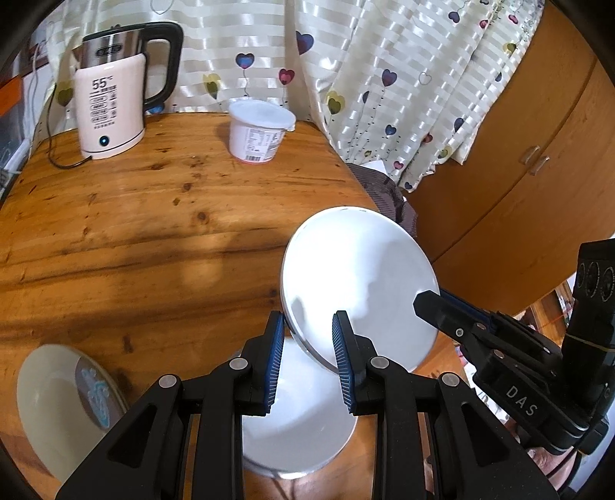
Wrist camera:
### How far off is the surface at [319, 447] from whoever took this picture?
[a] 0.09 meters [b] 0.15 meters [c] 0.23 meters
[b]

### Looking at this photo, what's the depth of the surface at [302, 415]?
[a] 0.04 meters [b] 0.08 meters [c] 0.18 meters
[c]

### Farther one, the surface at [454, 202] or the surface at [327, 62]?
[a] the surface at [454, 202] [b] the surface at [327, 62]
[a]

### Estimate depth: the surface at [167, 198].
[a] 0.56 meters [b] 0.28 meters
[b]

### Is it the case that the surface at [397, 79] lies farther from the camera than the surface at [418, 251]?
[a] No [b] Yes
[b]

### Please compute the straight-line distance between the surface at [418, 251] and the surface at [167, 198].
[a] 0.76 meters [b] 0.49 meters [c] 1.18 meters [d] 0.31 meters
[d]

